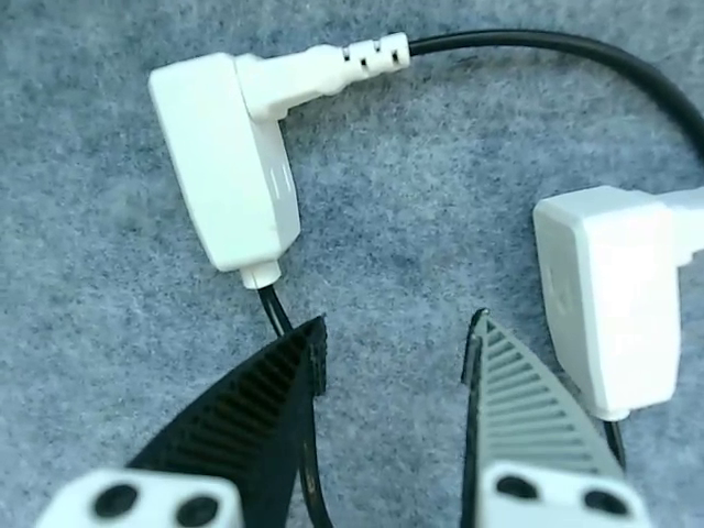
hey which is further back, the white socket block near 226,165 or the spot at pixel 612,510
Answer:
white socket block near 226,165
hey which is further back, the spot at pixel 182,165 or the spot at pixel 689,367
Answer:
spot at pixel 689,367
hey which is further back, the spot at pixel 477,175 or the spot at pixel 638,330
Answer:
spot at pixel 477,175
